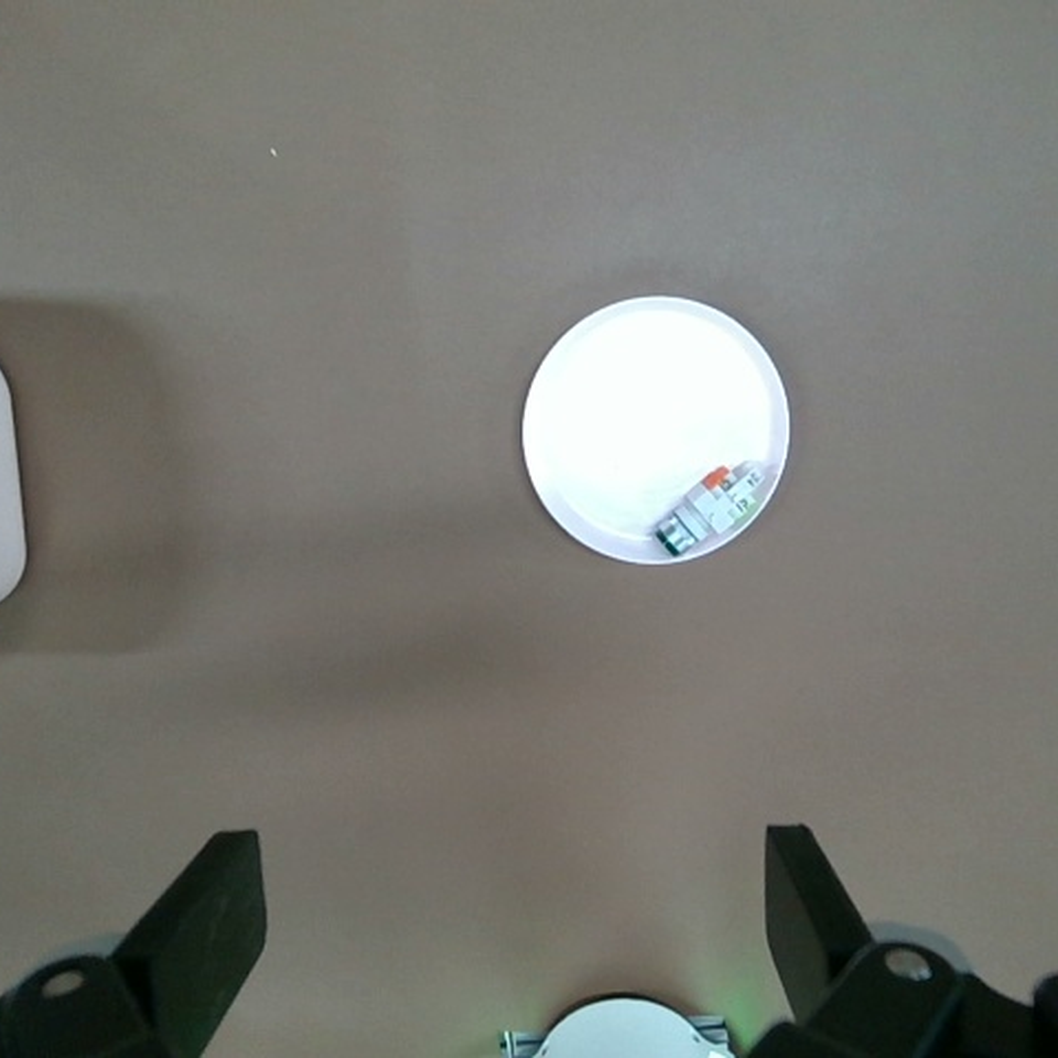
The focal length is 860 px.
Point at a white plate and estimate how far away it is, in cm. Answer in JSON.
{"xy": [657, 391], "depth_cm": 59.6}
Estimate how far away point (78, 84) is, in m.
0.562
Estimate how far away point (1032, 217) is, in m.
0.577
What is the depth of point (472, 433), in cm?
60.8
